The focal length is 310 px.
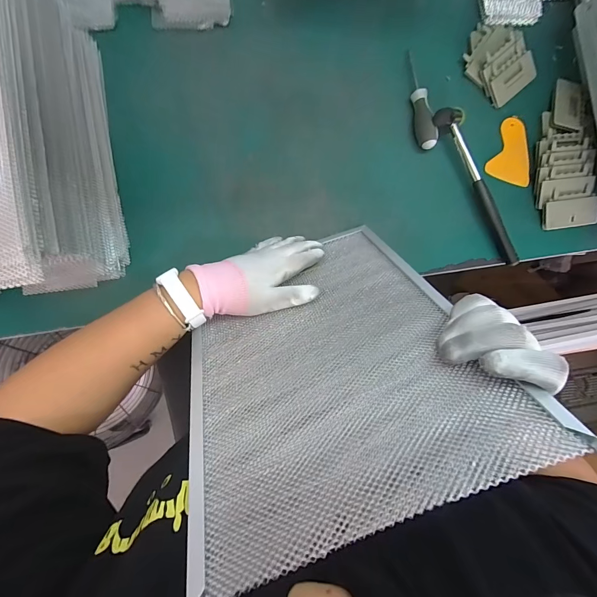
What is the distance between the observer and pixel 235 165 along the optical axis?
45.5 cm

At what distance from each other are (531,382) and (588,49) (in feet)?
1.769

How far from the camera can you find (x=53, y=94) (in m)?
0.345

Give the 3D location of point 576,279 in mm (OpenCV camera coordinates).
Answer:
(914, -63, 1029)

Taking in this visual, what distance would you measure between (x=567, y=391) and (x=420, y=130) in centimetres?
92.8

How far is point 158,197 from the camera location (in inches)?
18.00

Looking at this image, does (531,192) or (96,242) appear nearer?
(96,242)

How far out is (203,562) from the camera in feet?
0.642

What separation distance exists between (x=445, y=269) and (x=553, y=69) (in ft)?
1.207

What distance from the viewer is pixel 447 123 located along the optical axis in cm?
43.6

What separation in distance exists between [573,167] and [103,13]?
27.88 inches

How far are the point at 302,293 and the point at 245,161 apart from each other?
0.233 m

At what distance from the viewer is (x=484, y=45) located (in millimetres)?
469

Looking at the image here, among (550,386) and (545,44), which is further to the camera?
(545,44)

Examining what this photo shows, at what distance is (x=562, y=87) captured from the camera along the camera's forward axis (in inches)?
19.13

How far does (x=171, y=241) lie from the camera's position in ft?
1.552

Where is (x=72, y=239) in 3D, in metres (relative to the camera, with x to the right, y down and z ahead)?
(-0.241, -0.063, 0.335)

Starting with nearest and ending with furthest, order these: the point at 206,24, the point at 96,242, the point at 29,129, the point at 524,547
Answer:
1. the point at 524,547
2. the point at 29,129
3. the point at 96,242
4. the point at 206,24

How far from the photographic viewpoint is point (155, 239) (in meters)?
0.471

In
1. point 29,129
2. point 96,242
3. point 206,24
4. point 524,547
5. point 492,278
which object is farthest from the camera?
point 492,278

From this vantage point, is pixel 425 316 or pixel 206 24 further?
pixel 206 24

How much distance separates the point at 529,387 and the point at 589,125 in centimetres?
49.4

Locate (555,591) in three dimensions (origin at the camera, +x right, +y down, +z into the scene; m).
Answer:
(0.142, 0.162, 0.173)
